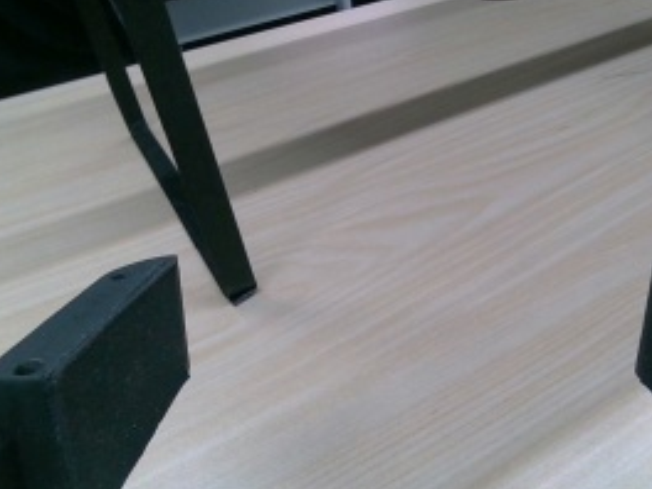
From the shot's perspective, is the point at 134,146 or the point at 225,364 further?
the point at 134,146

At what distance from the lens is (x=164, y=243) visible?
34.2cm

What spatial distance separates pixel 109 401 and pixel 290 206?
283 mm

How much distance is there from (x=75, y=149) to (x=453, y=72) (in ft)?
1.158

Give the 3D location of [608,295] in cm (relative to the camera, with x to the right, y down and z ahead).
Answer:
(13.9, 2.5, 25.3)

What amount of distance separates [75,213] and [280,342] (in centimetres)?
21.0

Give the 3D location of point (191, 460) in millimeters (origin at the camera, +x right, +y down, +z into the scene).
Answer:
(-53, 86, 219)

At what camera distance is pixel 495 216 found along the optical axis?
1.041 ft

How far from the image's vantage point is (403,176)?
1.208ft

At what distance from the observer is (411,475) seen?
0.650 feet

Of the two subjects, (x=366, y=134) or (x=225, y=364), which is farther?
(x=366, y=134)

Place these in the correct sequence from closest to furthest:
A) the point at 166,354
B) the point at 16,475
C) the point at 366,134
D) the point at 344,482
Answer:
1. the point at 16,475
2. the point at 166,354
3. the point at 344,482
4. the point at 366,134

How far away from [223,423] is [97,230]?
0.193 meters

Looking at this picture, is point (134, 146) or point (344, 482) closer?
point (344, 482)

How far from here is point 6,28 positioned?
184.1 cm

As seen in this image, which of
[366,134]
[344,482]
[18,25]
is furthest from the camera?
[18,25]

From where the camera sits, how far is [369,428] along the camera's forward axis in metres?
0.217

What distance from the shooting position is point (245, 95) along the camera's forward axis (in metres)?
0.532

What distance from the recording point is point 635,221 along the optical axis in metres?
0.293

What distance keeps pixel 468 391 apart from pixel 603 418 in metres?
0.053

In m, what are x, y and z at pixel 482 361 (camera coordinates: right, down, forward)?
(0.070, 0.052, 0.233)

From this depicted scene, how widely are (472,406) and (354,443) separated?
0.167 ft

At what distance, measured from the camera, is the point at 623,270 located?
0.868 ft
